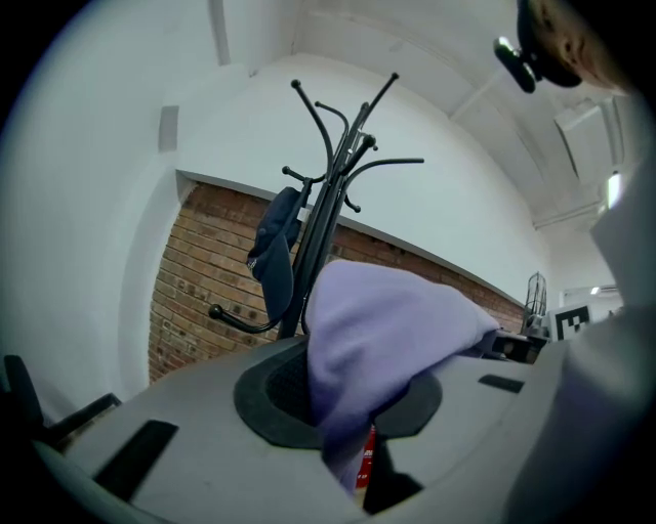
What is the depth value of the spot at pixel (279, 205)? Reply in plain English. Maybe 11.4 in.
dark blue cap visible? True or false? True.
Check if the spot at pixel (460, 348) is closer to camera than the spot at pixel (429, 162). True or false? True.
